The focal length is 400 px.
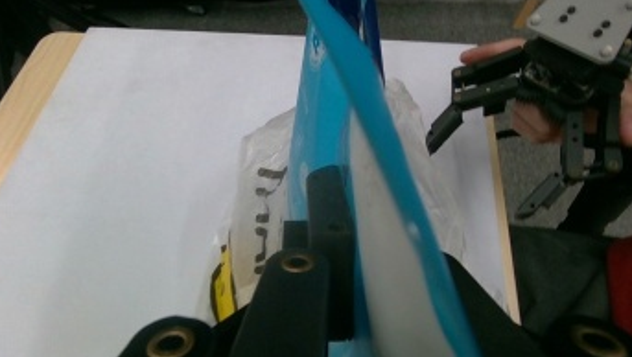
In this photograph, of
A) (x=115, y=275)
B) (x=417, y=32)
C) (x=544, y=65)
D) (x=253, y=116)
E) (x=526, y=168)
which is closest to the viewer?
(x=544, y=65)

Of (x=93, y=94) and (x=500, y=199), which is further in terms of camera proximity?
(x=93, y=94)

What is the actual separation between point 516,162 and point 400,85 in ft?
3.161

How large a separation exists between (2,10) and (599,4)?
1.553 meters

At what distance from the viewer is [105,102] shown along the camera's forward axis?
456 mm

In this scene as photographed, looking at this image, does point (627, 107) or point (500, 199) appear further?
point (500, 199)

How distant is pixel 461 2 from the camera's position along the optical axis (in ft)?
5.003

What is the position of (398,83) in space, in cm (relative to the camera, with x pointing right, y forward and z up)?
(7.3, 35.4, 8.4)

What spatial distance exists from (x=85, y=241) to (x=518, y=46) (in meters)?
0.411

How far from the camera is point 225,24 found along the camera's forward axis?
145.8 cm

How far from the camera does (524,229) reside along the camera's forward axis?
48.5 centimetres

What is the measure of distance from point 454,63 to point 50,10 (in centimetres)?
135.6

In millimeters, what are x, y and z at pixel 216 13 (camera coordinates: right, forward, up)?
(-376, 1487, 624)

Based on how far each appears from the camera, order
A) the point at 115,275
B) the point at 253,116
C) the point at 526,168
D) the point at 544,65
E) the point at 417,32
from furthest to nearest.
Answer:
1. the point at 417,32
2. the point at 526,168
3. the point at 253,116
4. the point at 115,275
5. the point at 544,65

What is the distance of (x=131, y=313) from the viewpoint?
1.121 ft

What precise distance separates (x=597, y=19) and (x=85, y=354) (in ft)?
1.460

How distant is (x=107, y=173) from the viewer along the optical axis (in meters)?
0.409

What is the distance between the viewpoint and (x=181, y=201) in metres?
0.393

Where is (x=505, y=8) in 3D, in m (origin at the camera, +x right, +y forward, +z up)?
(0.716, 1.516, 0.644)

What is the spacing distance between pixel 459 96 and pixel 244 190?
0.182m

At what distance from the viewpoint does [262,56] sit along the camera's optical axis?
1.597ft

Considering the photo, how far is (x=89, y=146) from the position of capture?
42.6cm

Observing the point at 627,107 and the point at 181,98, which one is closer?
the point at 627,107
